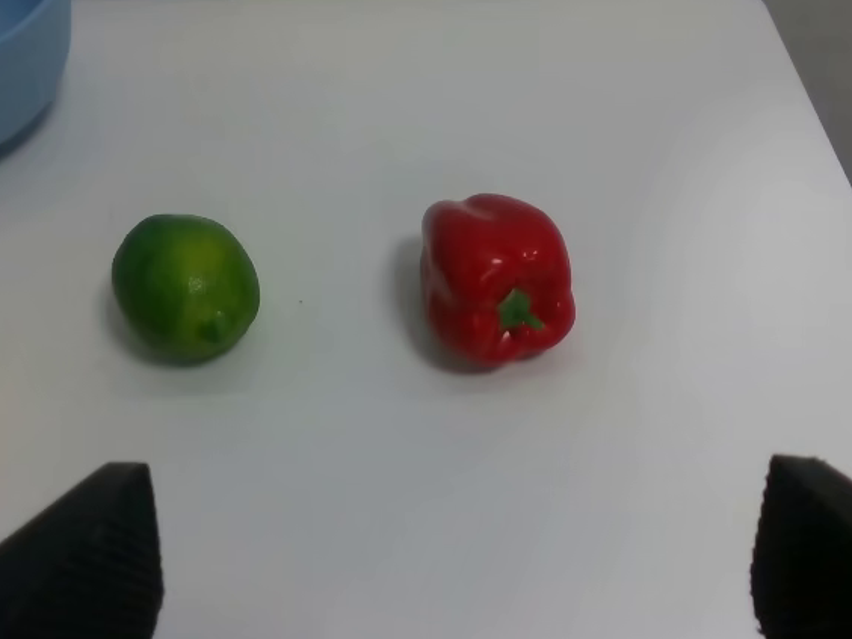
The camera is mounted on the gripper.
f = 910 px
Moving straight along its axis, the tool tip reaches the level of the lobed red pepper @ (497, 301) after 290 mm.
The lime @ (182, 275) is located 327 mm from the end effector's fingertips.
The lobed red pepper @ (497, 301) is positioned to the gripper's right.
